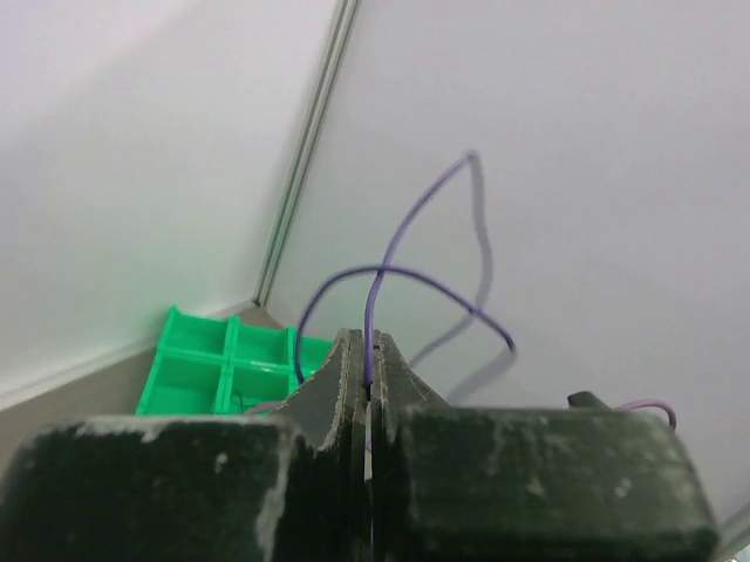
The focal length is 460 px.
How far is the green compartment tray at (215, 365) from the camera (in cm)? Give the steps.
Real size ≈ 26.2 cm
Opposite edges: (154, 360), (292, 360)
Apparent size = 292 - 154 = 138 px
Distance from the camera = focal length * real size / apparent size = 460 * 26.2 / 138 = 87.3 cm
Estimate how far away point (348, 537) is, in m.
0.078
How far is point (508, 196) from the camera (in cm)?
79.2
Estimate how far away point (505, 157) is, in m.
0.779
